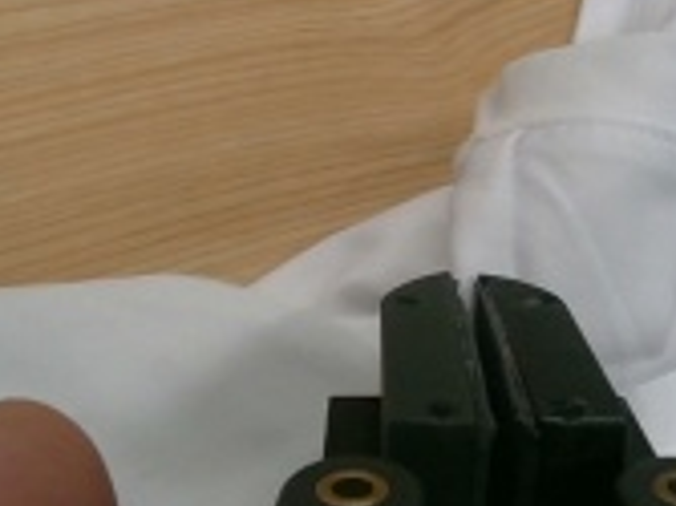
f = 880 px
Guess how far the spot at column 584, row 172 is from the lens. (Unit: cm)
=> 12.7cm
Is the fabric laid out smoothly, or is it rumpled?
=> The fabric is rumpled, with visible folds and creases on the right side.
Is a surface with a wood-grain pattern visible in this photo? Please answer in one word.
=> Yes
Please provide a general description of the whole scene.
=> A white cloth lies across a light brown surface with a wood-grain pattern. A dark gripper with two jaws extends into the view from the lower right, over the fabric. A rounded, skin-coloured shape that resembles a fingertip appears in the lower left corner.
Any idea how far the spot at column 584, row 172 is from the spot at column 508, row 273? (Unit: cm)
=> 2.2cm
